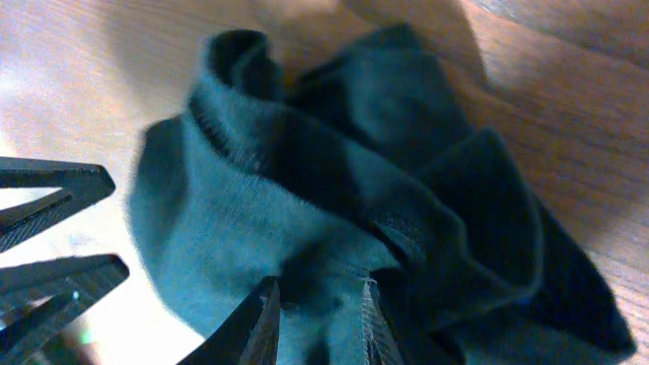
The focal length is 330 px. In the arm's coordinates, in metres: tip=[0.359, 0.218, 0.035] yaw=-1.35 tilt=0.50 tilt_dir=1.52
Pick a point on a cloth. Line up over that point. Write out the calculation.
Cloth: pixel (326, 183)
Spot straight below the gripper: (327, 294)
Error right in the picture ≈ -0.005 m
Error up in the picture ≈ 0.032 m
Picture right, in the arm's axes = (cos(yaw), sin(yaw)) = (cos(-1.35), sin(-1.35)) = (0.219, -0.976)
Picture up, in the arm's axes = (-sin(yaw), cos(yaw)) = (0.976, 0.219)
Move = error right · picture right + error up · picture up = -0.005 · (0.219, -0.976) + 0.032 · (0.976, 0.219) = (0.030, 0.012) m
New position = tip + move = (0.359, 0.218) + (0.030, 0.012) = (0.389, 0.230) m
Distance to move = √(0.030² + 0.012²) = 0.032 m
Already lined up (within 0.02 m)? 0.032 ≥ 0.02, so no
